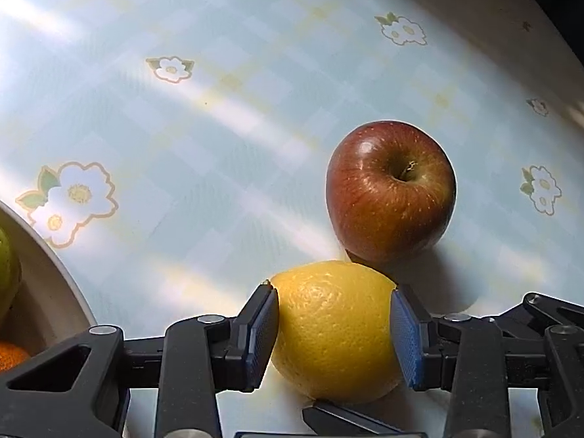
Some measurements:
**Question:** What's the grasp width for the red apple at 390,176?
**Answer:** 5.8cm

**Question:** Where along the depth axis is the red apple at 390,176, counting from the camera?
**Answer:** 20.6cm

**Question:** What's the depth of the yellow citrus fruit at 335,351 in this frame?
**Answer:** 14.5cm

